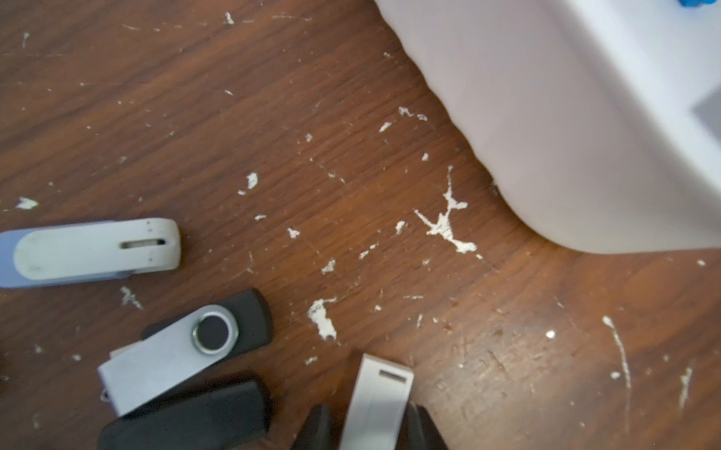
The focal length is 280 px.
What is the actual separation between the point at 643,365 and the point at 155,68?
216 mm

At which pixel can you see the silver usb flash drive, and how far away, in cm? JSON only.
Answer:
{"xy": [375, 419], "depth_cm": 8.5}

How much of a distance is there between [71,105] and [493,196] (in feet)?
0.531

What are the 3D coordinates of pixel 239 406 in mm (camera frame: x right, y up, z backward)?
(-37, -52, -82)

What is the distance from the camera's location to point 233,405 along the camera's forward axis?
0.082 meters

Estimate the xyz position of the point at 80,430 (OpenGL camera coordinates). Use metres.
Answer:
(-0.092, -0.063, -0.089)

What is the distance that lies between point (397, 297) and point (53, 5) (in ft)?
0.548

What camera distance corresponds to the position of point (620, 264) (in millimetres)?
106

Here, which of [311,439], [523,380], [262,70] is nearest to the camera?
[311,439]

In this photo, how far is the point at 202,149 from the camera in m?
0.109

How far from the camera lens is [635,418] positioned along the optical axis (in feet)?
0.313

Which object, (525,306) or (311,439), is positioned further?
(525,306)

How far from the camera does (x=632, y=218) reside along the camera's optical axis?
0.059 meters

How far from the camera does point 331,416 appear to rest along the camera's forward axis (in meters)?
0.089

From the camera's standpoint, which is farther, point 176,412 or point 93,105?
point 93,105

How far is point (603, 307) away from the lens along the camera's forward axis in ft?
0.337

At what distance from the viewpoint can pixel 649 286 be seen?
10.5 centimetres
